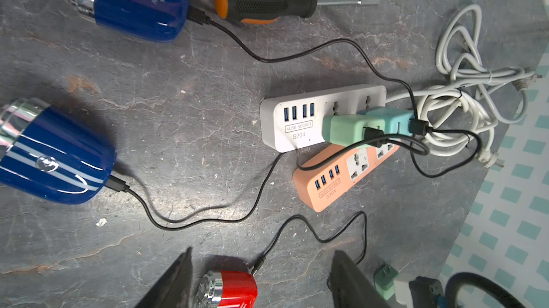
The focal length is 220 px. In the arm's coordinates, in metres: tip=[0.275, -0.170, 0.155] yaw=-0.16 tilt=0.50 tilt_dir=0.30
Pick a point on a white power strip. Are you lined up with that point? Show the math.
White power strip: pixel (293, 115)
Going straight down, the gripper lands at: (198, 167)
Error right in the image ~ 0.090 m
Error up in the image ~ 0.047 m
Image right, in the arm's axes = (cos(yaw), sin(yaw)) = (cos(-0.16), sin(-0.16)) = (0.987, -0.159)
Image up, in the arm's axes = (-sin(yaw), cos(yaw)) = (0.159, 0.987)
Move = error right * image right + error up * image up = 0.090 * (0.987, -0.159) + 0.047 * (0.159, 0.987) = (0.096, 0.032) m
Target = tip + move = (0.275, -0.170) + (0.096, 0.032) = (0.371, -0.138) m
Length of the move = sqrt(0.096**2 + 0.032**2) = 0.101 m
Lined up (within 0.02 m)? 0.101 >= 0.02, so no
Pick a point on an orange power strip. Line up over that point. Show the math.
Orange power strip: pixel (323, 183)
Going straight down, the gripper lands at: (198, 167)
Error right in the image ~ 0.137 m
Error up in the image ~ -0.034 m
Image right, in the arm's axes = (cos(yaw), sin(yaw)) = (cos(-0.16), sin(-0.16)) = (0.987, -0.159)
Image up, in the arm's axes = (-sin(yaw), cos(yaw)) = (0.159, 0.987)
Move = error right * image right + error up * image up = 0.137 * (0.987, -0.159) + (-0.034) * (0.159, 0.987) = (0.130, -0.055) m
Target = tip + move = (0.275, -0.170) + (0.130, -0.055) = (0.405, -0.225) m
Length of the move = sqrt(0.130**2 + (-0.055)**2) = 0.141 m
Lined up already (within 0.02 m)? 0.141 >= 0.02, so no
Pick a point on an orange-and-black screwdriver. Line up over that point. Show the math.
Orange-and-black screwdriver: pixel (250, 1)
Going straight down, the gripper lands at: (198, 167)
Error right in the image ~ 0.044 m
Error up in the image ~ 0.135 m
Image right, in the arm's axes = (cos(yaw), sin(yaw)) = (cos(-0.16), sin(-0.16)) = (0.987, -0.159)
Image up, in the arm's axes = (-sin(yaw), cos(yaw)) = (0.159, 0.987)
Move = error right * image right + error up * image up = 0.044 * (0.987, -0.159) + 0.135 * (0.159, 0.987) = (0.065, 0.126) m
Target = tip + move = (0.275, -0.170) + (0.065, 0.126) = (0.340, -0.044) m
Length of the move = sqrt(0.065**2 + 0.126**2) = 0.142 m
Lined up already (within 0.02 m)? 0.142 >= 0.02, so no
